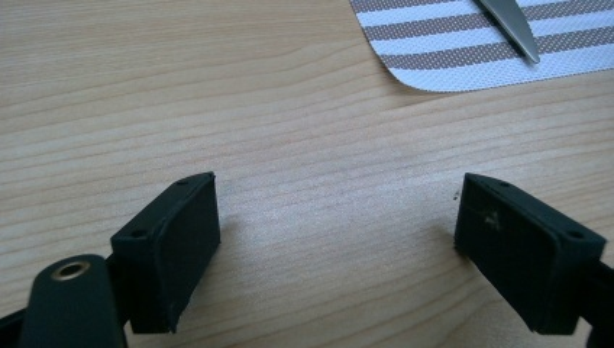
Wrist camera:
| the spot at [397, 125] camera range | 0.13 m. |
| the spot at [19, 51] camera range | 0.14 m. |
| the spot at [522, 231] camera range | 0.07 m. |
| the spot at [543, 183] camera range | 0.11 m. |
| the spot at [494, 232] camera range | 0.08 m. |
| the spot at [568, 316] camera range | 0.06 m. |
